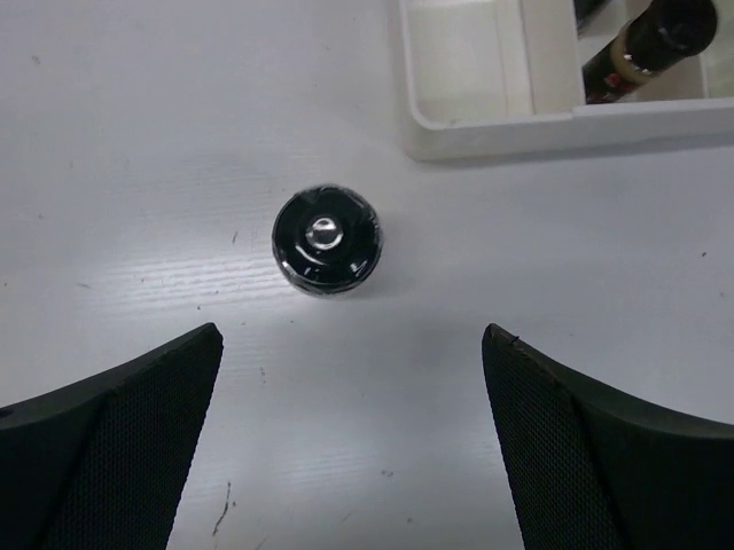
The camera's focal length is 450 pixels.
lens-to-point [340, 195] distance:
23 cm
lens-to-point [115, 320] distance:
33 cm
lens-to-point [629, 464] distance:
6 cm
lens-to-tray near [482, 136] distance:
29 cm
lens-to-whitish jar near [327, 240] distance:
22 cm
